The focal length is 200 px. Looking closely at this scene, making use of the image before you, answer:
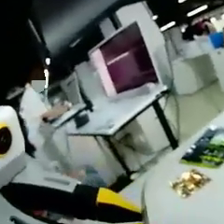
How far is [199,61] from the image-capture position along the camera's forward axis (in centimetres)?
332.9

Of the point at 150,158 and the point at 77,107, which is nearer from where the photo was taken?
the point at 77,107

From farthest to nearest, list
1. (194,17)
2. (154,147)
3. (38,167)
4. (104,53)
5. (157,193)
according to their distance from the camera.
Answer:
(194,17)
(154,147)
(104,53)
(157,193)
(38,167)

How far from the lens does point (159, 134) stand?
80.50 inches

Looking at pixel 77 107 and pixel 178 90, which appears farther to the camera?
pixel 178 90

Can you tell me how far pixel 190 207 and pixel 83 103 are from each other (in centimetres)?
119.4

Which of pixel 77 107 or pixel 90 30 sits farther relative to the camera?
pixel 77 107

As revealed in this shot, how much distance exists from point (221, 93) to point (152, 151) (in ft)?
5.687

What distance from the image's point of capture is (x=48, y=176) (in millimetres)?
183

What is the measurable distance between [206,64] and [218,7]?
97.40 inches

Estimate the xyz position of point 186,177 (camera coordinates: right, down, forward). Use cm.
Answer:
(14.8, 13.2, 36.2)

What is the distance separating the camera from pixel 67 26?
0.734m

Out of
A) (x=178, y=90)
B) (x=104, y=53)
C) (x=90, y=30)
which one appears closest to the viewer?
(x=90, y=30)

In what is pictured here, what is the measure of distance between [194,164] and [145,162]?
66.46 inches

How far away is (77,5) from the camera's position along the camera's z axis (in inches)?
25.51

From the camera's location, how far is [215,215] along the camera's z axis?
236 mm

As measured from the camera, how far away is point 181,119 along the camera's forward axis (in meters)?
2.672

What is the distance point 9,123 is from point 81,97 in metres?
1.265

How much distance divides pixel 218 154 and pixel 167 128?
18.28 inches

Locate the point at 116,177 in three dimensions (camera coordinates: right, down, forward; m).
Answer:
(0.029, 0.603, 1.755)

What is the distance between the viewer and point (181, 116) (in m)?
2.791

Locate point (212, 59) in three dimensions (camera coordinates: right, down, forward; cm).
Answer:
(146.7, -83.9, 263.8)

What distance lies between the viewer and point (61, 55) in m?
0.849
